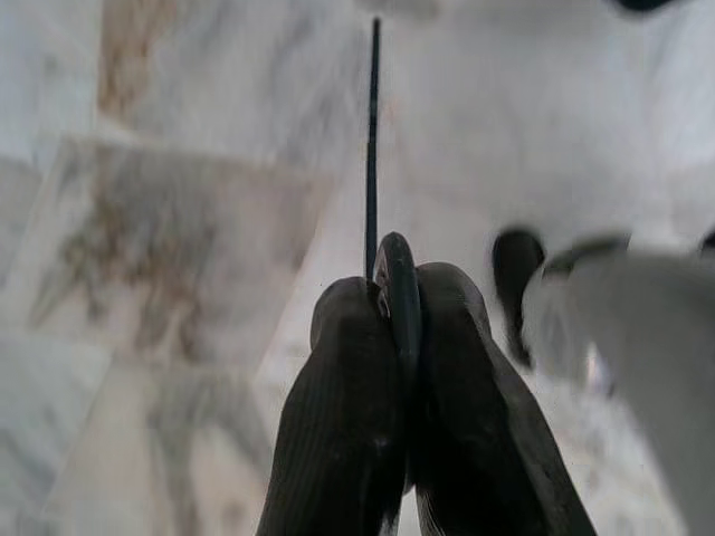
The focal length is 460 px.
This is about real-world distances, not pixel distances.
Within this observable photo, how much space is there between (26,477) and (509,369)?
1.005m

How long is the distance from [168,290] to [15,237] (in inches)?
10.86

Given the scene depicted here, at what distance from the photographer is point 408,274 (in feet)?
0.255

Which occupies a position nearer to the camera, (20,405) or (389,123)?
(389,123)

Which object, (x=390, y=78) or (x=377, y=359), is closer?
(x=377, y=359)

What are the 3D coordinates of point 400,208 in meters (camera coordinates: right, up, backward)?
(0.055, 0.081, -0.641)

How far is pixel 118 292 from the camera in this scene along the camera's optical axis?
71.2cm

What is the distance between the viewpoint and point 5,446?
2.564ft

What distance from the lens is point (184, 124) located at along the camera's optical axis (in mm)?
672

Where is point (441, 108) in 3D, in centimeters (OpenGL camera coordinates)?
(11.0, 21.6, -62.0)

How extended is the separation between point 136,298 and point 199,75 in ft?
1.167

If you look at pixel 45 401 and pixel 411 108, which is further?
pixel 45 401

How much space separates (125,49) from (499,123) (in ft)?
1.863

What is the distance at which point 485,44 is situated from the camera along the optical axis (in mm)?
605

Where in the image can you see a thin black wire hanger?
(371, 146)

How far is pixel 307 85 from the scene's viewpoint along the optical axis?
0.644 metres

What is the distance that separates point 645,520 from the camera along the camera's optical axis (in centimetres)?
63.8

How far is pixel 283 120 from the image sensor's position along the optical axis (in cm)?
65.3
